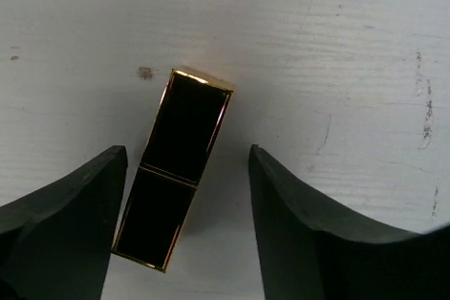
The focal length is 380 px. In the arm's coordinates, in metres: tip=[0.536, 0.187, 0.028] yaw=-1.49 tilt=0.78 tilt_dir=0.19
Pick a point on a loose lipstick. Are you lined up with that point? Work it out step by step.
Loose lipstick: at (173, 168)
Spot straight below the gripper: (187, 157)
Gap right in the picture ≈ -0.002 m
Gap up in the picture ≈ -0.001 m
Picture right, in the arm's axes = (cos(yaw), sin(yaw)) = (cos(-1.49), sin(-1.49)) = (0.081, -0.997)
Picture up, in the arm's axes = (-sin(yaw), cos(yaw)) = (0.997, 0.081)
Move = gap right × picture right + gap up × picture up = -0.002 × (0.081, -0.997) + (-0.001) × (0.997, 0.081) = (-0.001, 0.002) m
Goal = tip + move = (0.536, 0.187) + (-0.001, 0.002) = (0.535, 0.189) m
Length of the move = √((-0.001)² + 0.002²) = 0.002 m
Lined up (within 0.02 m)? 0.002 < 0.02, so yes
